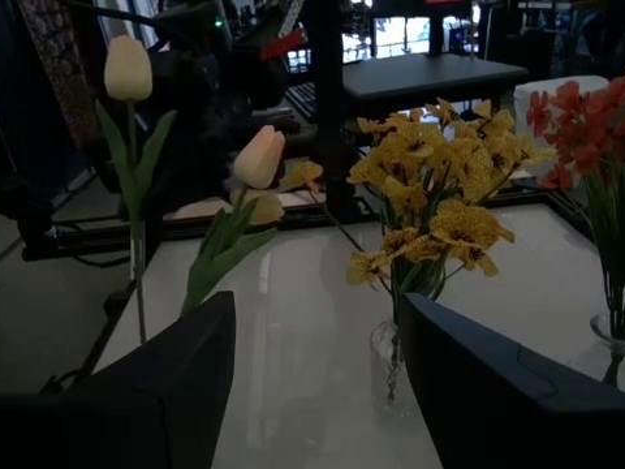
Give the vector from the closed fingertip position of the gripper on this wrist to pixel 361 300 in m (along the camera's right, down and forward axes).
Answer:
(0.065, 0.073, 0.484)

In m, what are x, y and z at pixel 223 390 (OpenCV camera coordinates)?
(-0.019, 0.034, 0.090)

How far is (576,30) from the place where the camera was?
402.1 cm

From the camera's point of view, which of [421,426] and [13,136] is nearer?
[421,426]

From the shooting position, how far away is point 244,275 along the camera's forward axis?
0.672 metres

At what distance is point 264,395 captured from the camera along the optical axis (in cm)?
46.3

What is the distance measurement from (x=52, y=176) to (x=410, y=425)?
3.617 meters

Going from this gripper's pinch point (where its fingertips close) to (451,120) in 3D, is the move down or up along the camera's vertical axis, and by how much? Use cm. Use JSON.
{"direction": "up", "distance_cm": 9.7}

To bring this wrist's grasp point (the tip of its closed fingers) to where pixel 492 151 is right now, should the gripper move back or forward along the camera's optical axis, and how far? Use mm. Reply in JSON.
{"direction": "forward", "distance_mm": 166}

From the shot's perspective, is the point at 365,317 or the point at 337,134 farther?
the point at 337,134

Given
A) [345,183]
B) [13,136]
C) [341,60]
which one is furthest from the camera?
[13,136]

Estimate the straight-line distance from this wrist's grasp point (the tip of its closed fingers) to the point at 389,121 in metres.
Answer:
0.222

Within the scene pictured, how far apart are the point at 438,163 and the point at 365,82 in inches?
39.72

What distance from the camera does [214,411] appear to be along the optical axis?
8.3 centimetres

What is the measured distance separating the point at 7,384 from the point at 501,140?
2009 millimetres

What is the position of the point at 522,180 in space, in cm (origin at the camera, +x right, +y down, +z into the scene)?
(40.6, -10.5, 84.3)

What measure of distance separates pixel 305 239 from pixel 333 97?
0.245 m

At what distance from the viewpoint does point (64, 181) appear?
333.5 cm

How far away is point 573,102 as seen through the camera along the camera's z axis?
349 mm

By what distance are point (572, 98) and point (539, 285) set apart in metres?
0.315

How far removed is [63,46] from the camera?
10.628 feet

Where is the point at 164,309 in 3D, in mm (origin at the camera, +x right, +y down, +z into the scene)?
(-221, 112, 610)

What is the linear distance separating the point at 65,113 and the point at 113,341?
347.3cm

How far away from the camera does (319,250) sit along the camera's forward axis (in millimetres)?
714

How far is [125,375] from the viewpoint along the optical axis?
2.36 inches

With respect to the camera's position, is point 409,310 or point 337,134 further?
point 337,134

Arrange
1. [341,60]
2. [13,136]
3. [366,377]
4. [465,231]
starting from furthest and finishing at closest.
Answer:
1. [13,136]
2. [341,60]
3. [366,377]
4. [465,231]
